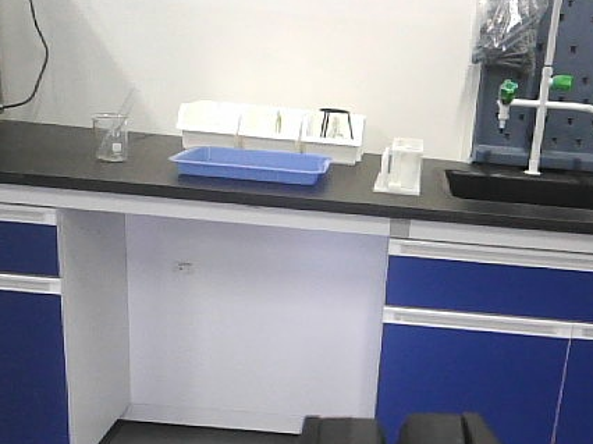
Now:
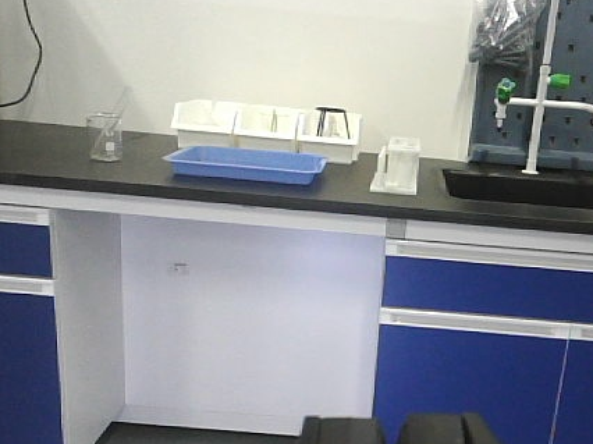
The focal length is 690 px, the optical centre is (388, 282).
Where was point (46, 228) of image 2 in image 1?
[54, 228]
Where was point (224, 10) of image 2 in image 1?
[229, 12]
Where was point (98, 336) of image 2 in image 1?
[103, 334]
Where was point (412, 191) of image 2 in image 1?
[415, 191]
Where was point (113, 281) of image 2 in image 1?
[119, 281]
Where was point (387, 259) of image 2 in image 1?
[390, 259]
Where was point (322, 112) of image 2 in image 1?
[326, 113]
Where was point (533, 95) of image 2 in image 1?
[536, 96]
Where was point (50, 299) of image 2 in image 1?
[57, 298]
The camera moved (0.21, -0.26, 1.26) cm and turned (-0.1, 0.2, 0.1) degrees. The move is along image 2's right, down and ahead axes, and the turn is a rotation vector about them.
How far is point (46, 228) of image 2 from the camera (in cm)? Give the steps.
Match in image 1: (54, 228)
Lens distortion: small
Corrected for the turn = (54, 228) rotated by (0.1, -0.2, -0.1) degrees = (51, 227)
Parallax in x = 51 - 46 = 5 px, too small to triangulate
Depth by eye ≈ 138.4 cm
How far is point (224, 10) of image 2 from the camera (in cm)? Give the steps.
Match in image 1: (229, 12)
Lens distortion: small
Corrected for the turn = (229, 12) rotated by (0.1, -0.2, -0.1) degrees = (226, 11)
Parallax in x = 226 - 224 = 2 px, too small to triangulate
Depth by eye ≈ 194.0 cm
